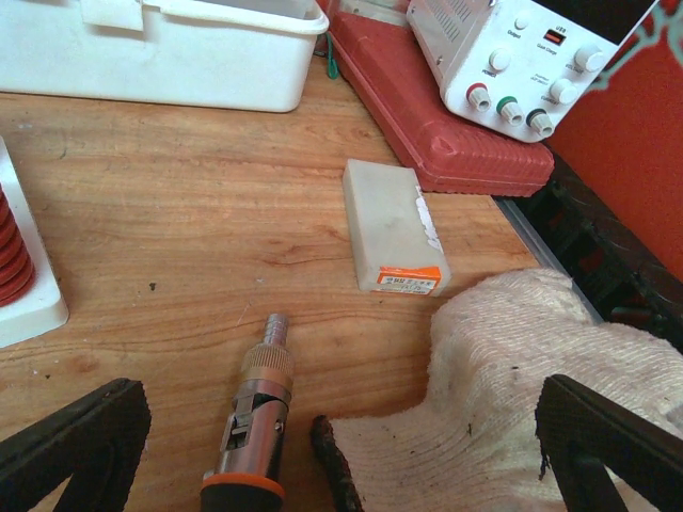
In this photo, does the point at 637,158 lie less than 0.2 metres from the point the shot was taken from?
no
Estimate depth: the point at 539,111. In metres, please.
roughly 0.285 metres
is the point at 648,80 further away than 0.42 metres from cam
no
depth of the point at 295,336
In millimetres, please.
roughly 193 millimetres
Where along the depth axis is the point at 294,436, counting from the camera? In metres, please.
roughly 0.162 metres
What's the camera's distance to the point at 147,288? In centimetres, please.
roughly 19.1 centimetres
